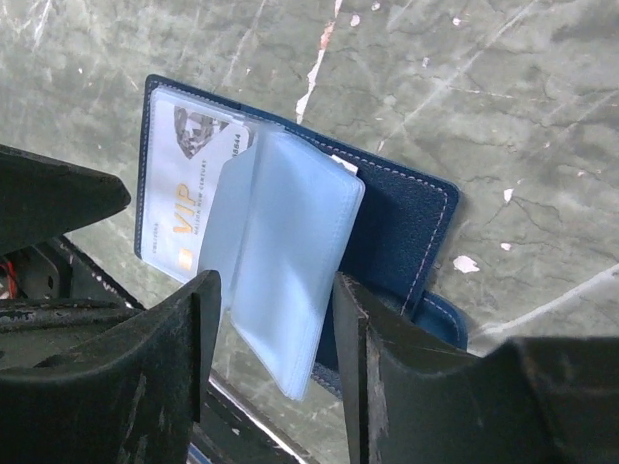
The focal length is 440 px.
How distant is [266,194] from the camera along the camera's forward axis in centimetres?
18.2

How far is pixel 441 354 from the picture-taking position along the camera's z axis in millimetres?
77

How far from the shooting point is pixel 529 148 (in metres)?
0.139

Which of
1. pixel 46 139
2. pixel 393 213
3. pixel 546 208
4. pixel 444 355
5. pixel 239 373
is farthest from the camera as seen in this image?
pixel 46 139

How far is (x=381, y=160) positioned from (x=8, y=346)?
12.9cm

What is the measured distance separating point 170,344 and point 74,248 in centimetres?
24.8

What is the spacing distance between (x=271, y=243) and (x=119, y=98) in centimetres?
12.9

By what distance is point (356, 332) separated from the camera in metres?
0.096

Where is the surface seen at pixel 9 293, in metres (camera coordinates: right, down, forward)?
(-0.243, 0.050, 0.339)

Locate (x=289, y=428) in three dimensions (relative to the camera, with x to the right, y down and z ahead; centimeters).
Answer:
(-1.1, 10.3, 22.7)

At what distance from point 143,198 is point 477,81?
0.180m

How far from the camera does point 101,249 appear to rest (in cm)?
28.0

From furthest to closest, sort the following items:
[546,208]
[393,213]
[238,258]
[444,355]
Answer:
[238,258] > [393,213] > [546,208] > [444,355]

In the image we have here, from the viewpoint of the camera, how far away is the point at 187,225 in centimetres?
22.4

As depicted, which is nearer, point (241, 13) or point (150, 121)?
point (241, 13)

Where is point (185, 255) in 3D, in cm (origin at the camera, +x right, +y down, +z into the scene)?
(-6.7, 1.3, 23.1)

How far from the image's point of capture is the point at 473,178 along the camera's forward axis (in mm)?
149

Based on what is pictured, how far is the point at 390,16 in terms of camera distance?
0.492ft

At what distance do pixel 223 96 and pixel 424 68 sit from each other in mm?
92

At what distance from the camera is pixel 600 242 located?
13.5 cm

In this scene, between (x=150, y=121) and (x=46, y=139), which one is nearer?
(x=150, y=121)

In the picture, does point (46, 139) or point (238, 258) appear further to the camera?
point (46, 139)

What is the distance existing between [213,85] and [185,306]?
0.406ft
